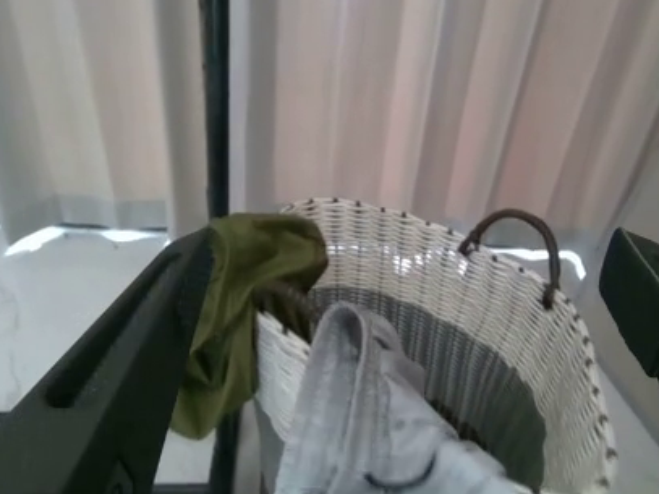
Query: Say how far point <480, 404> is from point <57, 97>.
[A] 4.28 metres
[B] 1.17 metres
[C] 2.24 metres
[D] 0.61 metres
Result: B
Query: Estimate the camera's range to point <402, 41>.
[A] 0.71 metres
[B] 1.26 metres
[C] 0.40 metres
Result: B
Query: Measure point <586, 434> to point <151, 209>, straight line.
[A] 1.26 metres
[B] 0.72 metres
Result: A
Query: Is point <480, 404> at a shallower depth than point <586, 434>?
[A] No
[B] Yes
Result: A
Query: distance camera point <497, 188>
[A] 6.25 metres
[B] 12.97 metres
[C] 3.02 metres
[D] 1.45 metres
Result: D
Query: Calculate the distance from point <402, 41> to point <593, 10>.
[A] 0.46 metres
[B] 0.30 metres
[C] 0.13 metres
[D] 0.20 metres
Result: A
